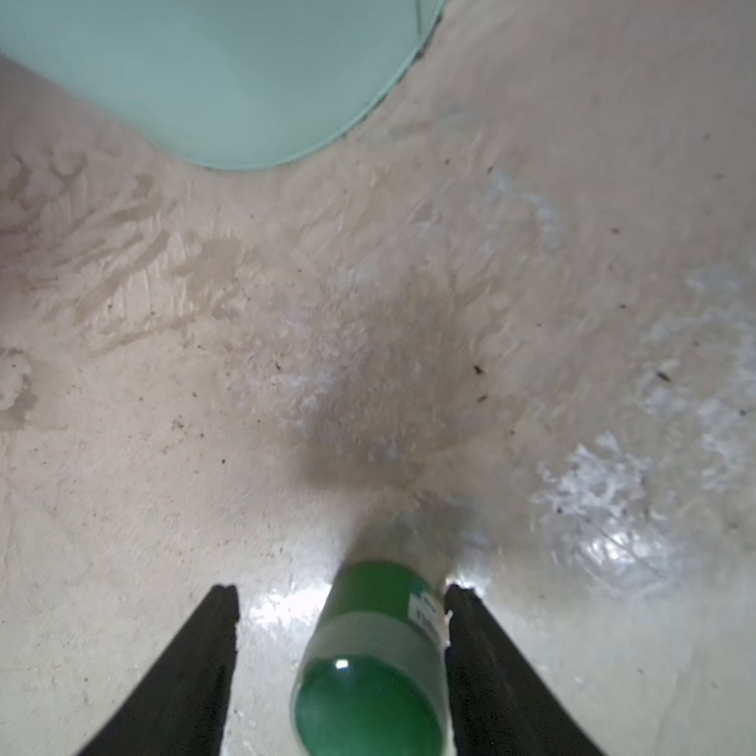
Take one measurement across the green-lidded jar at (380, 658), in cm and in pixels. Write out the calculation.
True span ≈ 3.1 cm
Endpoints: (303, 658), (443, 658)
Span in the image = 443 − 303 = 140 px
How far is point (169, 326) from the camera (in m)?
0.12
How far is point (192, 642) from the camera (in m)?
0.08
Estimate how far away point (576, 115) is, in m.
0.09
